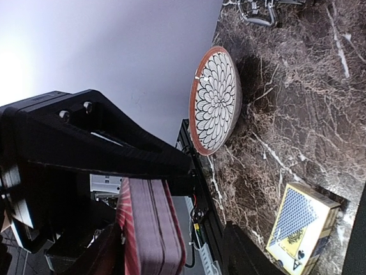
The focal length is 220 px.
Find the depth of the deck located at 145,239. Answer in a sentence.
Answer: Relative to the camera, the deck located at 145,239 sits at a depth of 6.0 cm.
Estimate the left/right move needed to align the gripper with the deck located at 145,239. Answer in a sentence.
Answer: The left/right gap between the gripper fingers and the deck located at 145,239 measures 0.8 cm to the left.
